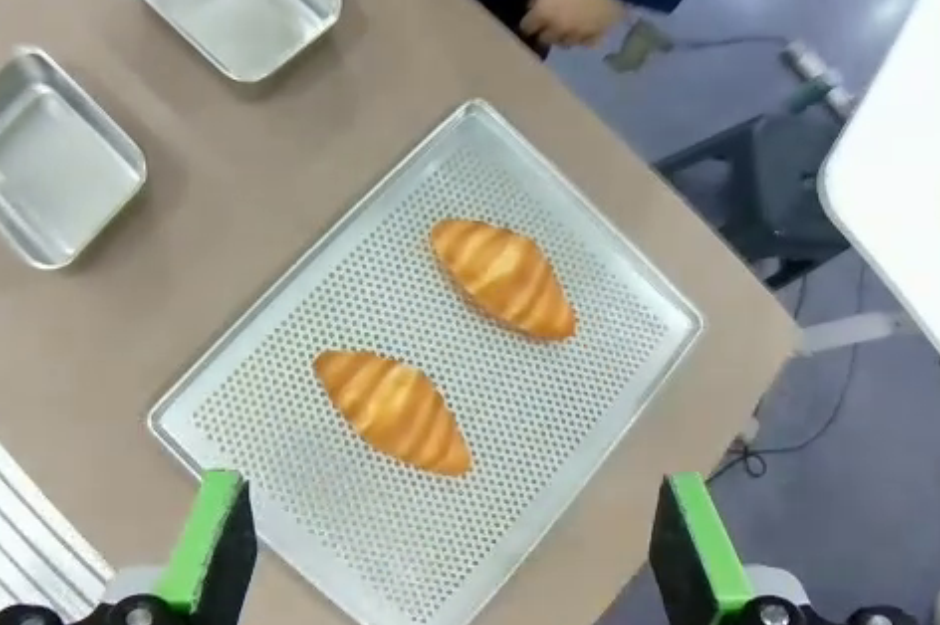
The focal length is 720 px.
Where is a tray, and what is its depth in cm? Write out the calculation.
Location: (584, 383)
Endpoints: (275, 552), (602, 218)
Size in the image = √((602 - 275)² + (552 - 218)²) = 467 px
Actual size ≈ 41.0 cm
Depth = focal length × actual size / size in the image = 720 × 41.0 / 467 = 63.2 cm
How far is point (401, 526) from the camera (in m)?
0.57
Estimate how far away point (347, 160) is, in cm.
62.0
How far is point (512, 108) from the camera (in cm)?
66.4
